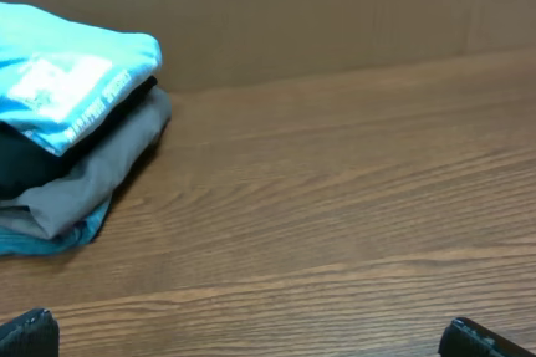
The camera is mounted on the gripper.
forward TCP travel left to the blue cloth located at (29, 70)	27.5 cm.
the blue cloth located at (29, 70) lateral offset from jaws	18.8 cm to the left.
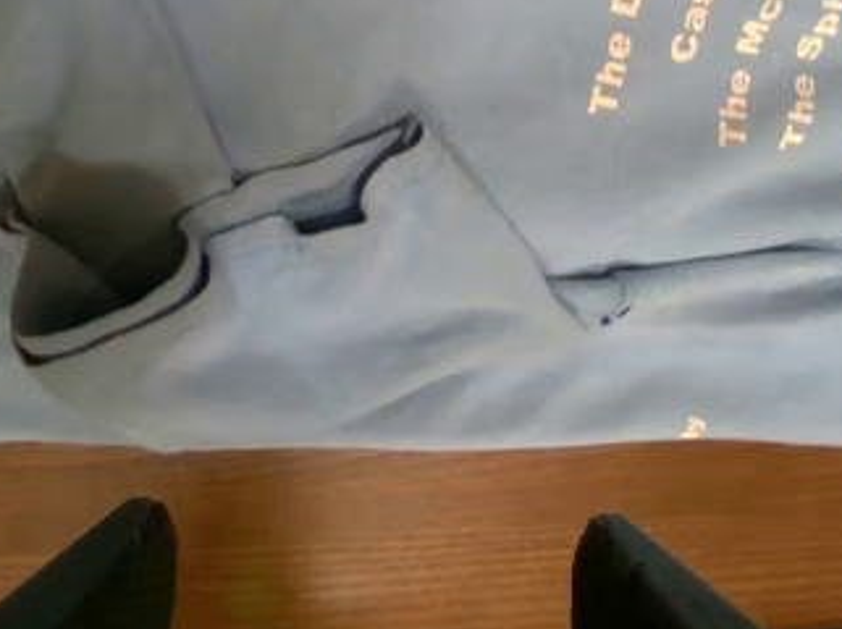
forward TCP travel left to the corner fabric located at (305, 108)	15.0 cm.
the corner fabric located at (305, 108) lateral offset from jaws	2.0 cm to the left.
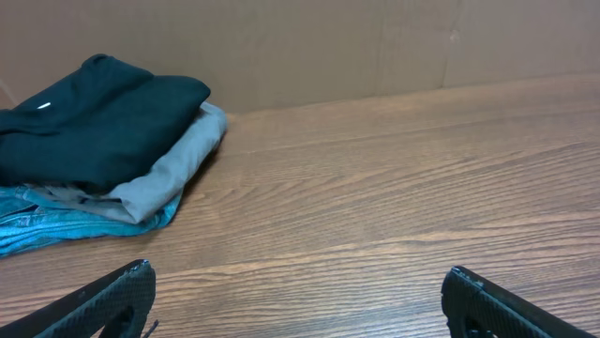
forward TCP travel left to the blue cloth located at (38, 223)	20.2 cm.
the blue cloth located at (38, 223) lateral offset from jaws	29.0 cm to the left.
